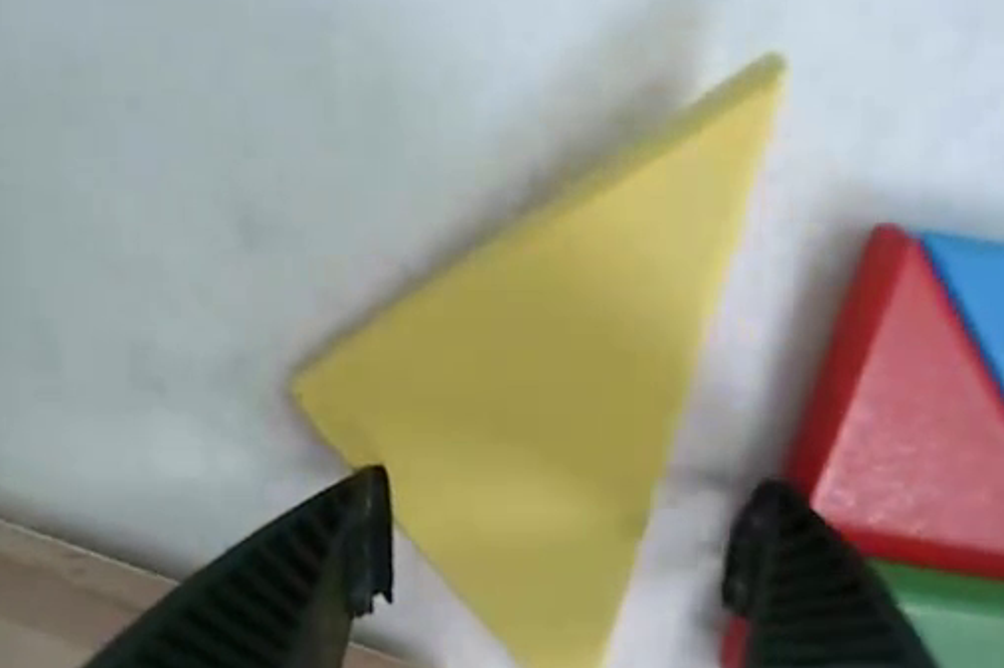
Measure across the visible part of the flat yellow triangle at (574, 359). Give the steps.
Physical size ≈ 4.4 cm
Edges: (390, 302), (686, 395)
Apparent size = √((686 − 390)² + (395 − 302)²) = 310 px
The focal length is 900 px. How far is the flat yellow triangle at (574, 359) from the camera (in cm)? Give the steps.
Depth = focal length × physical size / apparent size = 900 × 4.4 / 310 = 12.8 cm
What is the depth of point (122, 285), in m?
0.134
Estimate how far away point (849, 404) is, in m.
0.124
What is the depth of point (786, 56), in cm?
11.9
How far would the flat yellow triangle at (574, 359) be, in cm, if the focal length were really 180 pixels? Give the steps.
Depth = focal length × physical size / apparent size = 180 × 4.4 / 310 = 2.6 cm
